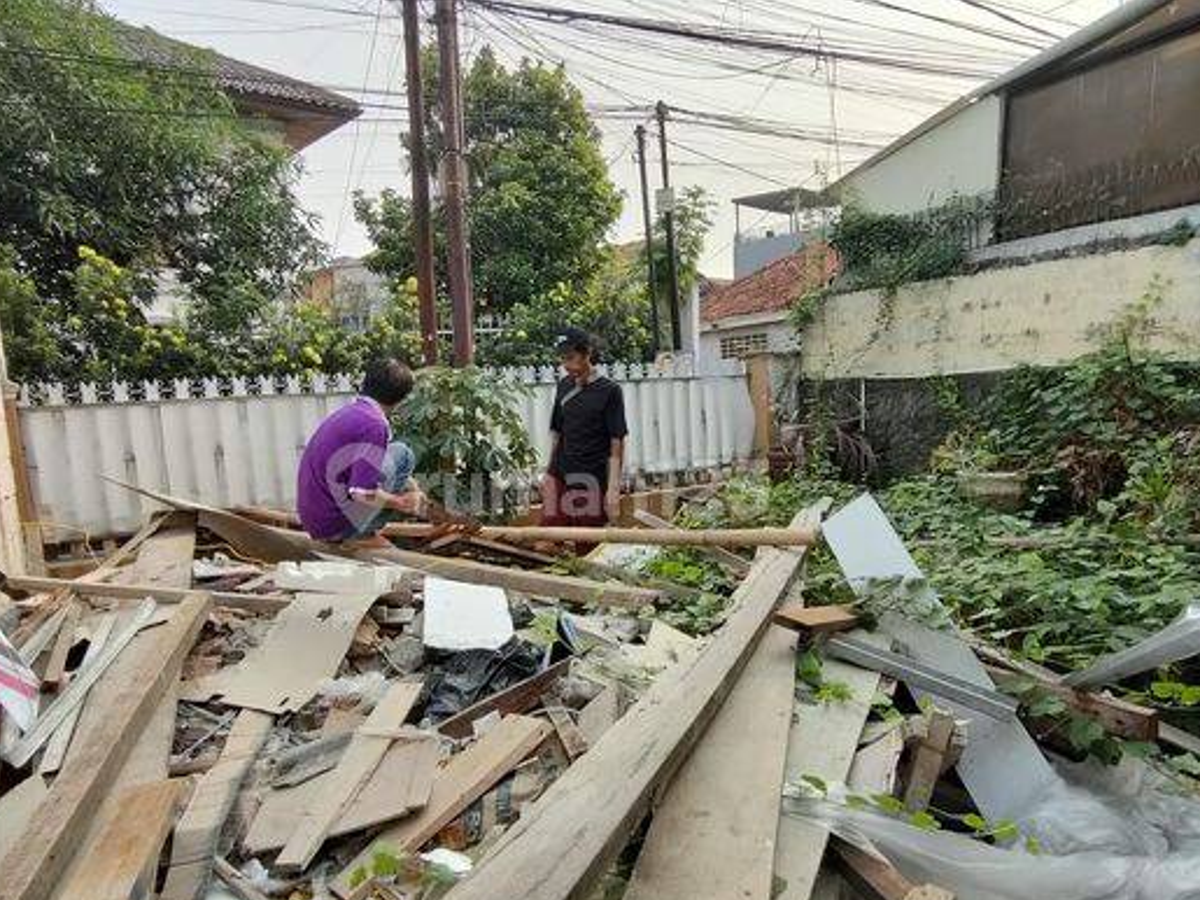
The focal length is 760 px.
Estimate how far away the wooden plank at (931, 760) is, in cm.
221.1
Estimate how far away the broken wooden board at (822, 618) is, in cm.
280.1
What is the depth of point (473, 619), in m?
2.943
